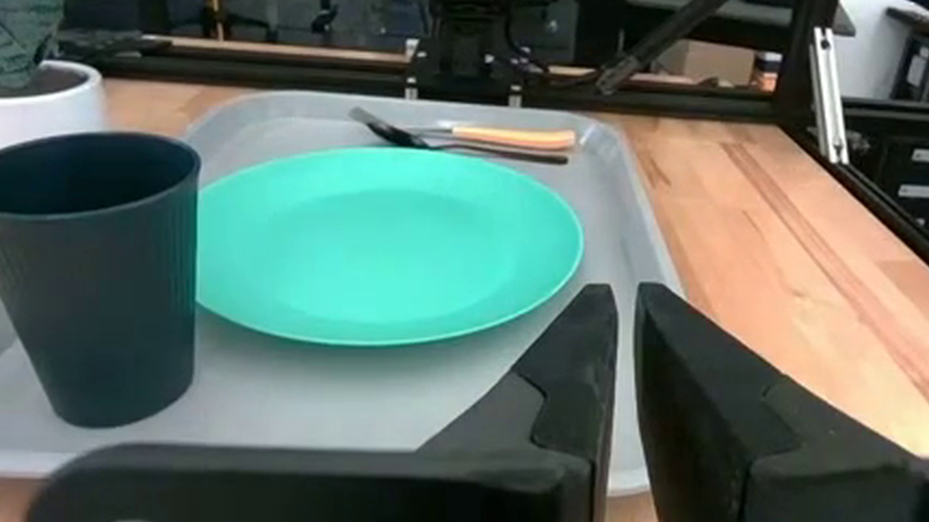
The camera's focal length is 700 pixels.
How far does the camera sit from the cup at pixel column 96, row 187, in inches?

Approximately 11.8 inches

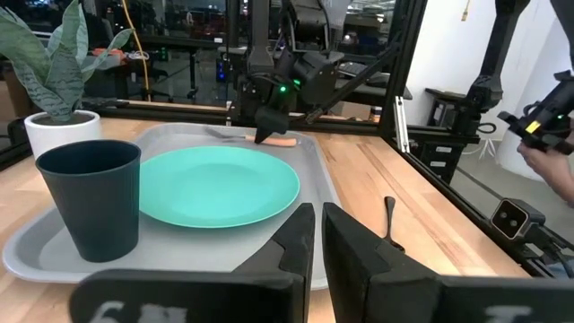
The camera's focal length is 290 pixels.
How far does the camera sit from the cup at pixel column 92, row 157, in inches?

Approximately 11.6 inches

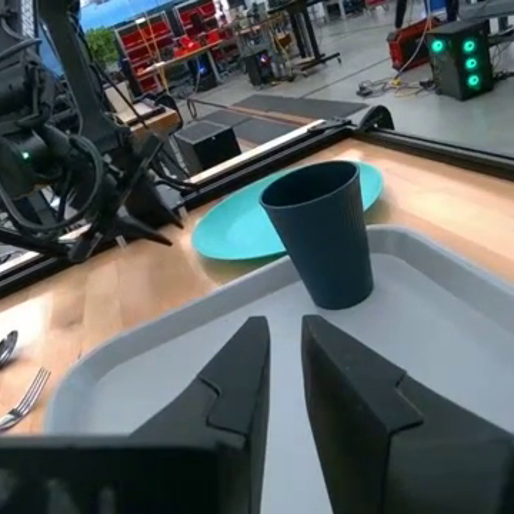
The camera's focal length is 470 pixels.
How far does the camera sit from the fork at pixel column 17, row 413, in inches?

Approximately 17.0 inches

